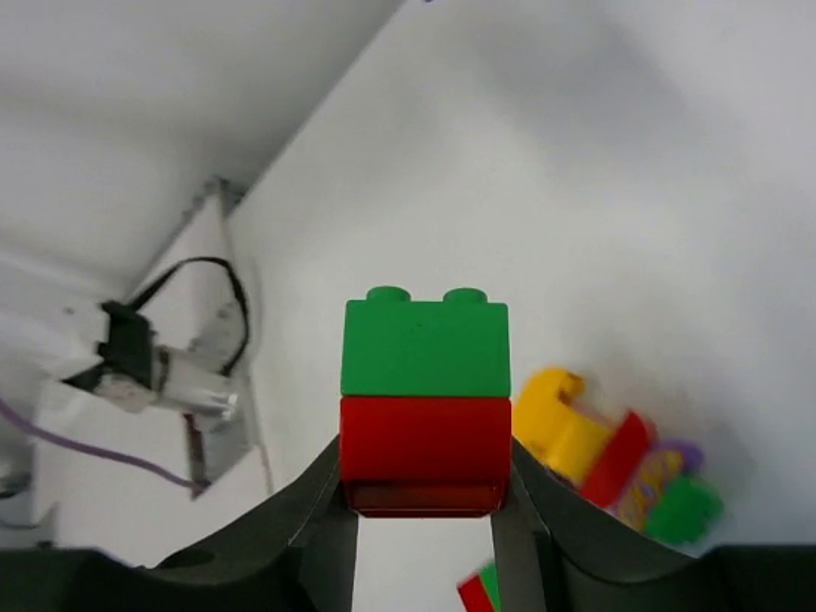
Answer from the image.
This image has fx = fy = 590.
Does a band rising from the image's bottom edge touch the green lego seen at 406,348 before it touches the red lego seen at 416,456? Answer: No
A bar sliding in from the right side of the image would reach which one last, the yellow lego seen at 565,438 or the green lego seen at 406,348? Answer: The green lego
If the red lego seen at 416,456 had been mistakenly moved to exactly where the yellow lego seen at 565,438 is, which way would it need to go back in the image, left or right? Answer: Left
